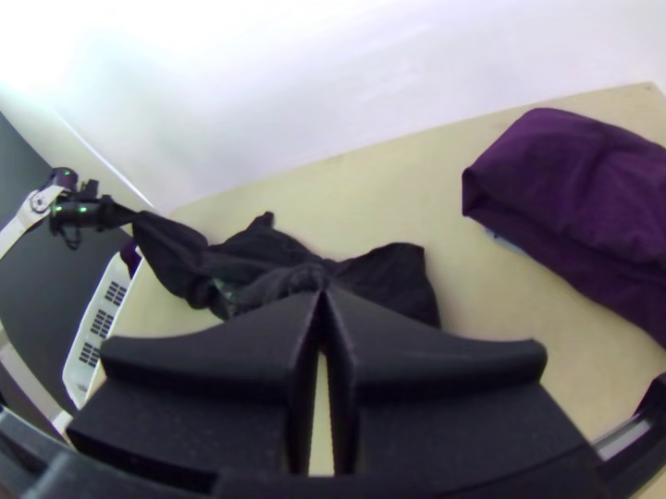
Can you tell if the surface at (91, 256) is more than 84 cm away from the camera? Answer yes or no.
yes
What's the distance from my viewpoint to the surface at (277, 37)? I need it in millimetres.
roughly 498 mm
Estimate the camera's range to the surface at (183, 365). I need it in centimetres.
roughly 3.8 cm
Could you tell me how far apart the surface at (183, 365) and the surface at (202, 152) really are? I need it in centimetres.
roughly 91.3 cm
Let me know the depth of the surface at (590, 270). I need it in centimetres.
roughly 21.8 cm
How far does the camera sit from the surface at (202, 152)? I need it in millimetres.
roughly 827 mm
